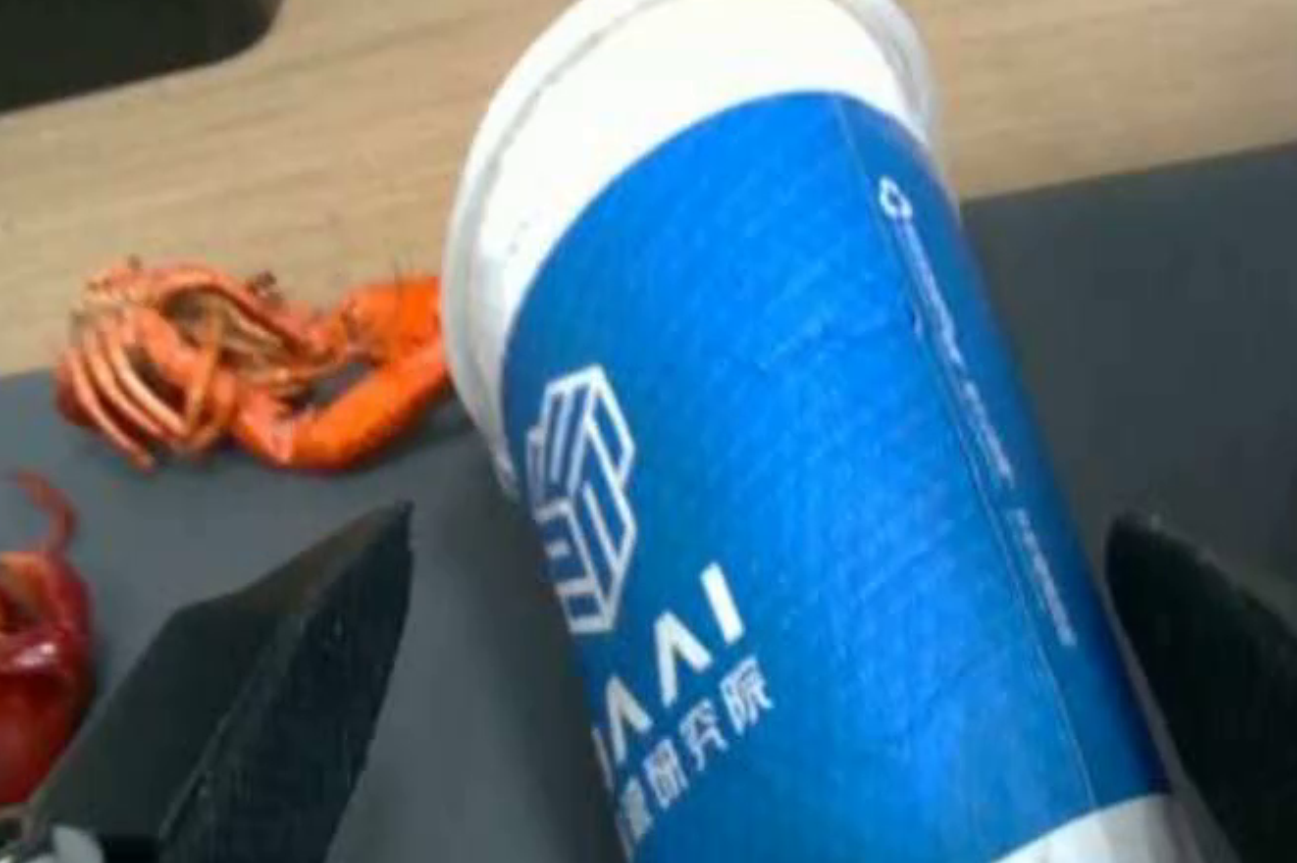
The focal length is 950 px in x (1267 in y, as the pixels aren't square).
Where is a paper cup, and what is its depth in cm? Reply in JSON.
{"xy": [803, 563], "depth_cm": 11.0}
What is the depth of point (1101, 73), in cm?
27.8
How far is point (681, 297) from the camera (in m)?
0.12
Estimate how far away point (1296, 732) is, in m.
0.09
